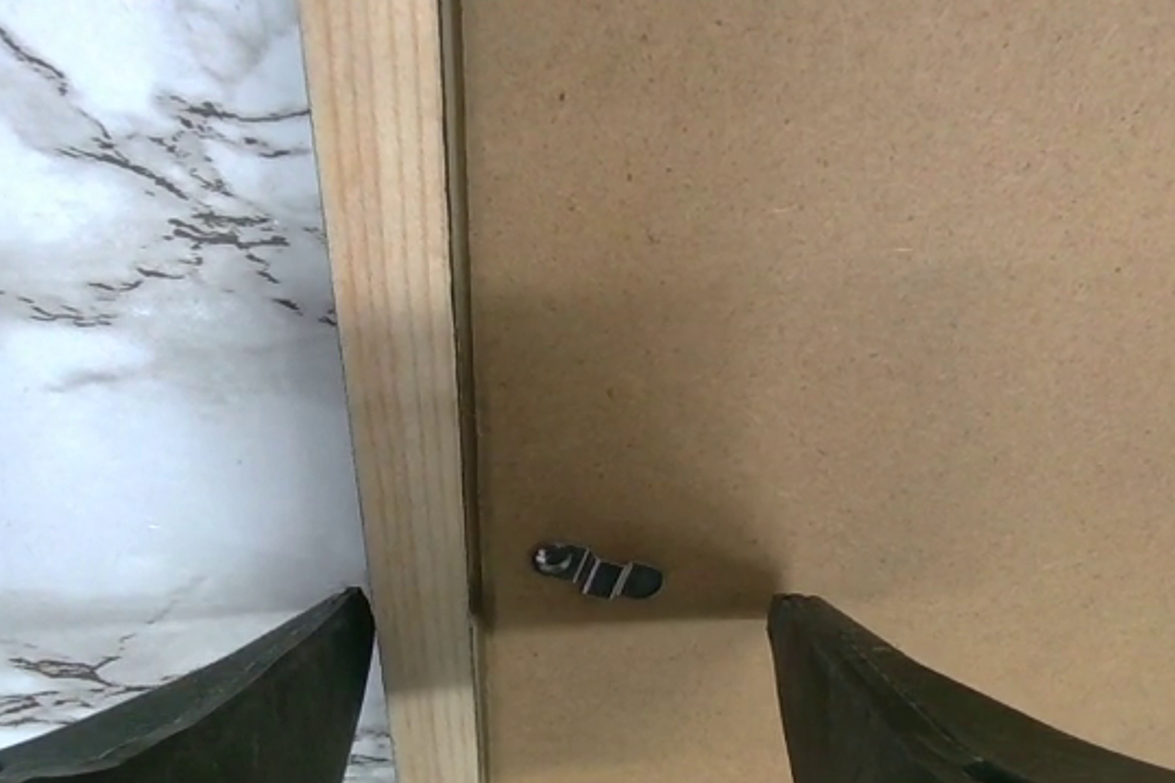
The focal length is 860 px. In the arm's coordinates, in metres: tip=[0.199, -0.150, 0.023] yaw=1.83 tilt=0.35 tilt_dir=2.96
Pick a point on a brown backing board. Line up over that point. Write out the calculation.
Brown backing board: at (886, 291)
Going straight down, the gripper lands at: (573, 592)
Offset right in the picture ≈ 0.051 m
Offset up in the picture ≈ 0.053 m
Picture right, in the arm's axes = (cos(yaw), sin(yaw)) = (cos(1.83), sin(1.83)) = (-0.256, 0.967)
Picture up, in the arm's axes = (-sin(yaw), cos(yaw)) = (-0.967, -0.256)
Move = offset right · picture right + offset up · picture up = 0.051 · (-0.256, 0.967) + 0.053 · (-0.967, -0.256) = (-0.064, 0.036) m
New position = tip + move = (0.199, -0.150) + (-0.064, 0.036) = (0.135, -0.114) m
Distance to move = √((-0.064)² + 0.036²) = 0.073 m
Lined up before moving (within 0.02 m)? 0.073 ≥ 0.02, so no
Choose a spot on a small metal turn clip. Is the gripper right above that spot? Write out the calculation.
Small metal turn clip: at (572, 563)
Going straight down, the gripper lands at: (573, 592)
Offset right in the picture ≈ 0.000 m
Offset up in the picture ≈ 0.006 m
Picture right, in the arm's axes = (cos(yaw), sin(yaw)) = (cos(1.83), sin(1.83)) = (-0.256, 0.967)
Picture up, in the arm's axes = (-sin(yaw), cos(yaw)) = (-0.967, -0.256)
Move = offset right · picture right + offset up · picture up = 0.000 · (-0.256, 0.967) + 0.006 · (-0.967, -0.256) = (-0.006, -0.002) m
New position = tip + move = (0.199, -0.150) + (-0.006, -0.002) = (0.193, -0.152) m
Distance to move = √((-0.006)² + (-0.002)²) = 0.006 m
Lined up (within 0.02 m)? 0.006 < 0.02, so yes
